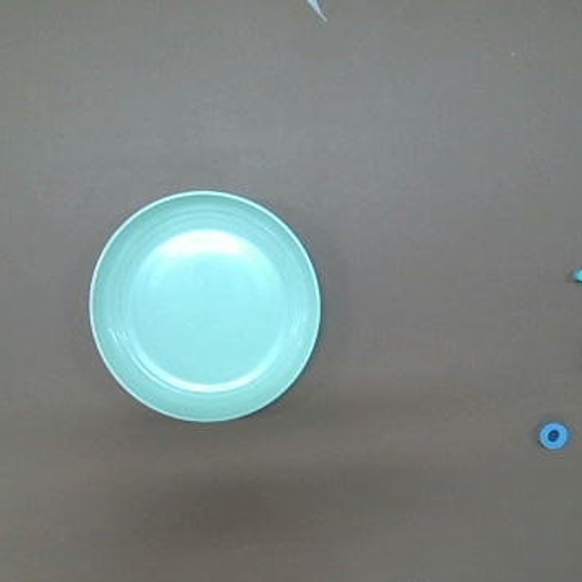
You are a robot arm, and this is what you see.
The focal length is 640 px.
Side to side, the width of the green plate is about 19.8 cm.
The estimated depth of the green plate from the camera is 56.6 cm.
